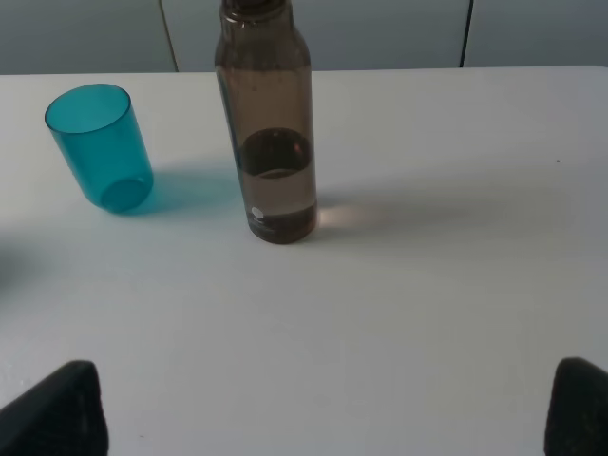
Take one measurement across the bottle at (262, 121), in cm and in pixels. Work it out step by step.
True span ≈ 5.7 cm
Opposite edges: (228, 123), (312, 119)
Span in the image = √((312 − 228)² + (123 − 119)²) = 84 px
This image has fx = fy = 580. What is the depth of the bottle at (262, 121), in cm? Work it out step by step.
Distance = focal length × true span ÷ span in the image = 580 × 5.7 ÷ 84 = 39.4 cm
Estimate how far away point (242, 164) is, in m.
0.41
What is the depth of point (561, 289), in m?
0.44
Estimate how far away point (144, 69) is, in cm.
81.5
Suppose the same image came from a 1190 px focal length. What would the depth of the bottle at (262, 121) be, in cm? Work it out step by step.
Distance = focal length × true span ÷ span in the image = 1190 × 5.7 ÷ 84 = 80.8 cm
